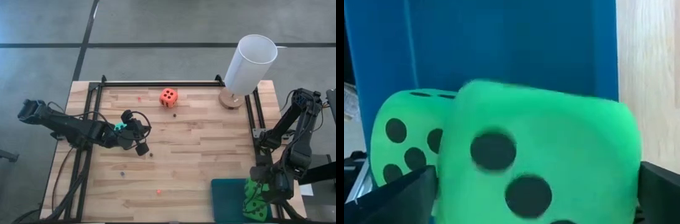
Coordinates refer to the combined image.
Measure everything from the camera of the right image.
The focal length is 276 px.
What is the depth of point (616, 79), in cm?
22.0
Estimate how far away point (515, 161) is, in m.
0.097
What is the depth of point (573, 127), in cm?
9.4
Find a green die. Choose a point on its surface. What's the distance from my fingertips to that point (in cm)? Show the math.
Where the fingertips would meet: pixel (541, 179), depth ≈ 10.9 cm
Green die: pixel (543, 194), depth ≈ 9.7 cm
Ahead = object depth − fingertip depth = 9.7 − 10.9 = -1.2 cm
Right of the fingertips ≈ -0.1 cm
Down from the fingertips ≈ 0.3 cm
Distance = √(ahead² + right² + down²) = √((-1.2)² + (-0.1)² + 0.3²) = 1.2 cm
